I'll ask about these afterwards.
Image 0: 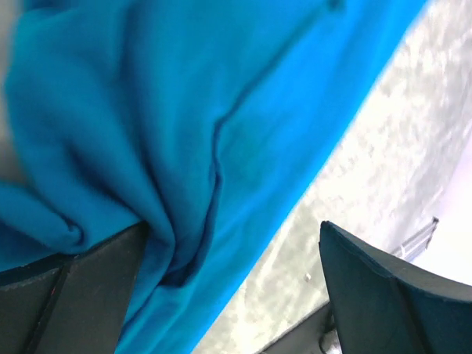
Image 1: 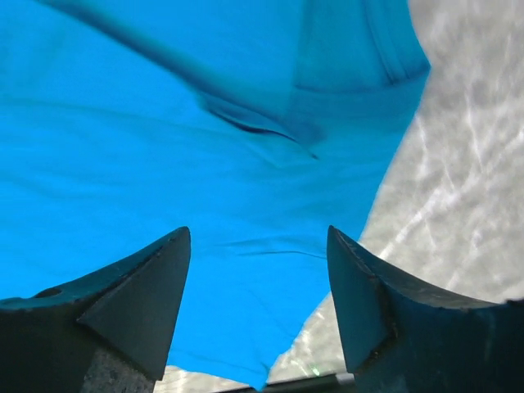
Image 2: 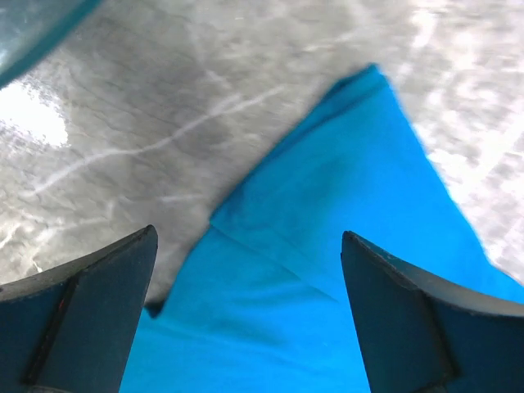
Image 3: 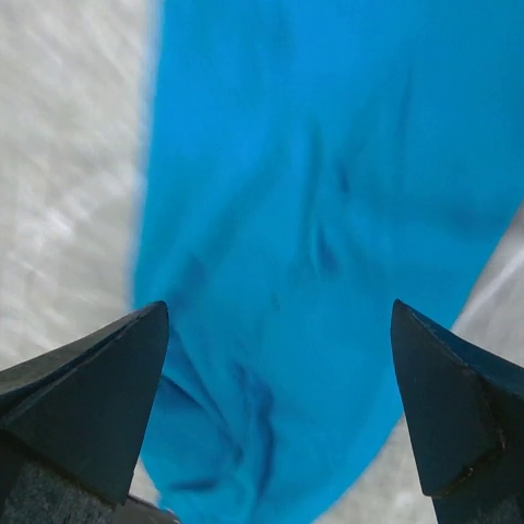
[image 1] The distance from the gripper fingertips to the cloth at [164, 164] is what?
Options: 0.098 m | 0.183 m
0.098 m
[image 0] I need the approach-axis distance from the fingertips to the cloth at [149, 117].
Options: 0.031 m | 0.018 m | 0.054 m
0.018 m
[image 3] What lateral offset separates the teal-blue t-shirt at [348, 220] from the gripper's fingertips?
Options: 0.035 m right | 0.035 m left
0.035 m right
